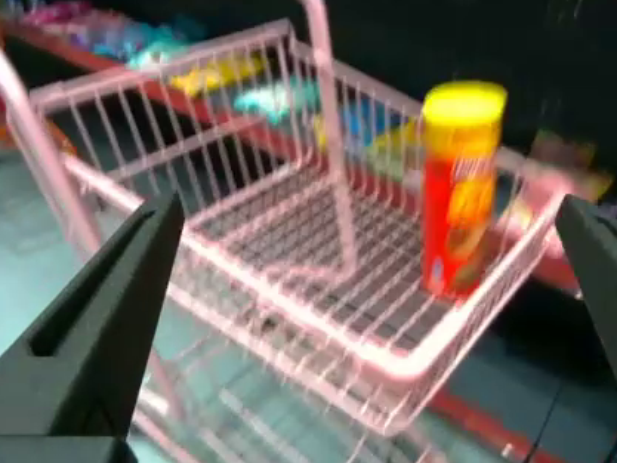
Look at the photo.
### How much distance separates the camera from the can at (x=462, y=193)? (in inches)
17.3 inches.

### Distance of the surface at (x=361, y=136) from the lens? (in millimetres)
918 millimetres.

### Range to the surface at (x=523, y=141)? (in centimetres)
96.4 centimetres.

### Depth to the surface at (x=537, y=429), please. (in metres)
0.906 metres.

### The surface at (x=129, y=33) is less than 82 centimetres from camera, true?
No.

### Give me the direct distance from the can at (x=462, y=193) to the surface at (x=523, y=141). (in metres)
0.624 metres.

